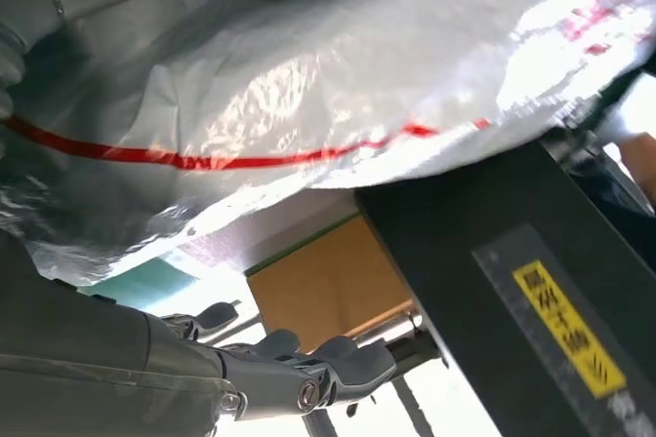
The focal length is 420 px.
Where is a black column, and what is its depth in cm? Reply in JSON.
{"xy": [512, 323], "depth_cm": 30.2}
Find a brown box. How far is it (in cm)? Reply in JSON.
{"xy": [332, 283], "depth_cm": 50.9}
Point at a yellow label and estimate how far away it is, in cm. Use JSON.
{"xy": [568, 329], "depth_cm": 29.2}
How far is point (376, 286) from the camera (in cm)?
49.2
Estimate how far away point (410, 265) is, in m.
0.338
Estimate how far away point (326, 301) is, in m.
0.506
